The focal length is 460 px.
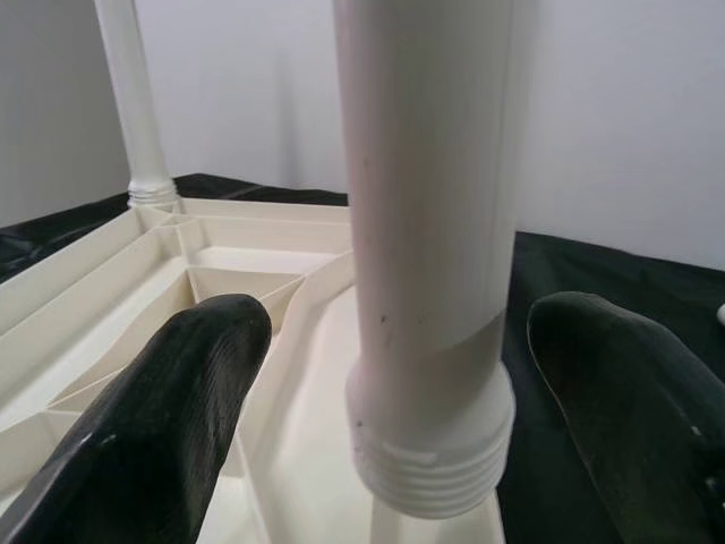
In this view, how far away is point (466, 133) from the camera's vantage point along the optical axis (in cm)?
6.8

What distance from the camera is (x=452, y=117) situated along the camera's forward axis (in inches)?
2.65

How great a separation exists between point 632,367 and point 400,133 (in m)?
0.050

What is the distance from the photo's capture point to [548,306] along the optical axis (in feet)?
0.287

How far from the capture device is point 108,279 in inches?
16.38

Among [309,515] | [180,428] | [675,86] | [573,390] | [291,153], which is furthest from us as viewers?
[291,153]

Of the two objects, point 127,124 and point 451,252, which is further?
point 127,124

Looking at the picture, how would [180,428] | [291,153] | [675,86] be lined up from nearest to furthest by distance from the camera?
1. [180,428]
2. [675,86]
3. [291,153]

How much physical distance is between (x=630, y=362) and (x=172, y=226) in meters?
0.495

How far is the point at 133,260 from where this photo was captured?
45.5 cm

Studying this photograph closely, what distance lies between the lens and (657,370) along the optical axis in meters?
0.066

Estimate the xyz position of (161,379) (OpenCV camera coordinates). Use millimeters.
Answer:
(-28, 15, 64)

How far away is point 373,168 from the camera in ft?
0.242

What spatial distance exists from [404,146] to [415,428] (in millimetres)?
56

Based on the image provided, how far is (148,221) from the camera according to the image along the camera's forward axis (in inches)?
19.28

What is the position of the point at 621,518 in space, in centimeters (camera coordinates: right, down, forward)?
(4.1, 3.9, 7.1)

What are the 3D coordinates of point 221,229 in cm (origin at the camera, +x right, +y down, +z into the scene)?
(-16.2, -4.5, 53.3)

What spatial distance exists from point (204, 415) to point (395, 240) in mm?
41

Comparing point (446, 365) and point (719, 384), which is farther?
point (446, 365)

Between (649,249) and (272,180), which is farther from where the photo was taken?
(272,180)

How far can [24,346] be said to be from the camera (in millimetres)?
331

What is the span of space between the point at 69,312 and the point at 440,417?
376mm

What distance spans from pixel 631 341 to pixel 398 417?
45 mm
